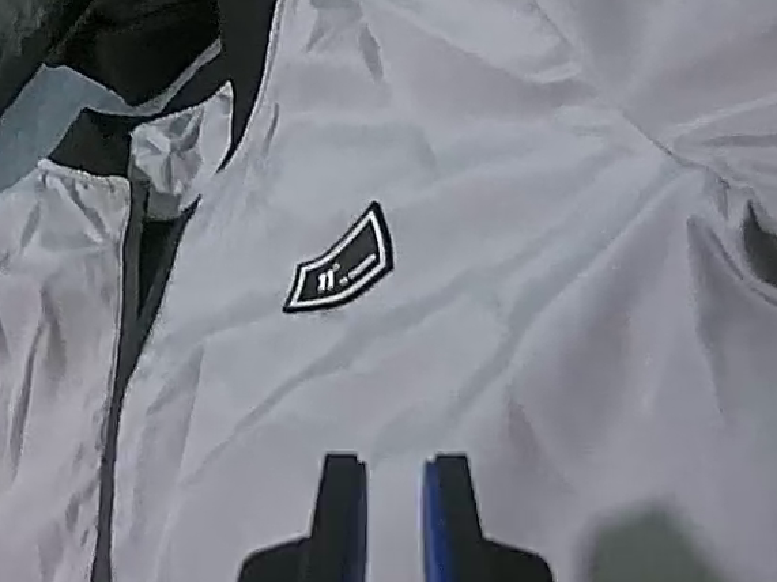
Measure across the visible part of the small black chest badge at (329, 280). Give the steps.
Physical size ~ 4.5 cm
Edge pixels: (289, 315), (389, 230)
Size in the image = sqrt((389 - 289)**2 + (315 - 230)**2) = 131 px
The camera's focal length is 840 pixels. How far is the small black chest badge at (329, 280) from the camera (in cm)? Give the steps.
Depth = focal length * physical size / size in the image = 840 * 4.5 / 131 = 28.9 cm
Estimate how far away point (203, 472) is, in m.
0.262
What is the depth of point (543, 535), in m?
0.158
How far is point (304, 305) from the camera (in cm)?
27.9
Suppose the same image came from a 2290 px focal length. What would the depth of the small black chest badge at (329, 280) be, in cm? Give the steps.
Depth = focal length * physical size / size in the image = 2290 * 4.5 / 131 = 78.7 cm
